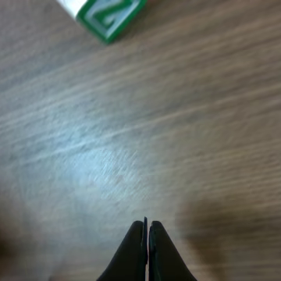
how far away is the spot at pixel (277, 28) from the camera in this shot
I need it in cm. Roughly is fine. 11cm
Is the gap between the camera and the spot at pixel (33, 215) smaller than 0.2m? Yes
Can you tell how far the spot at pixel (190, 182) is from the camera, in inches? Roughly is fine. 5in
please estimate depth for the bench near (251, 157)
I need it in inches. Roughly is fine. 4in
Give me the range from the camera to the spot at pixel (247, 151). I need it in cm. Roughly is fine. 11cm
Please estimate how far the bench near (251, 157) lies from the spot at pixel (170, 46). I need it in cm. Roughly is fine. 6cm
